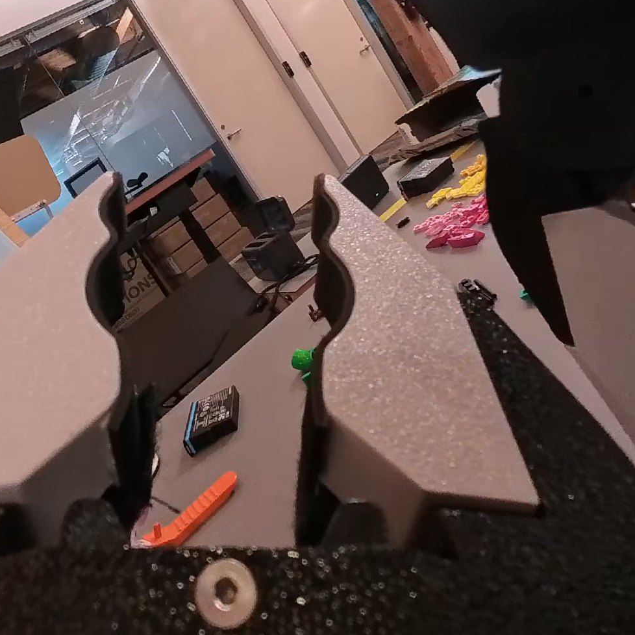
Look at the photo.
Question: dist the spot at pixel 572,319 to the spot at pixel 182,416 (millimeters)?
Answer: 354

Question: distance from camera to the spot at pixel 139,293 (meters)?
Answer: 4.023

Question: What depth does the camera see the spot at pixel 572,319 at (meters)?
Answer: 0.173

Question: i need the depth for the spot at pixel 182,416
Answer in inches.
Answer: 18.0

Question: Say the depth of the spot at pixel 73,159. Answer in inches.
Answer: 140.7

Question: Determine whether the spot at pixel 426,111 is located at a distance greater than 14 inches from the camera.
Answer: Yes

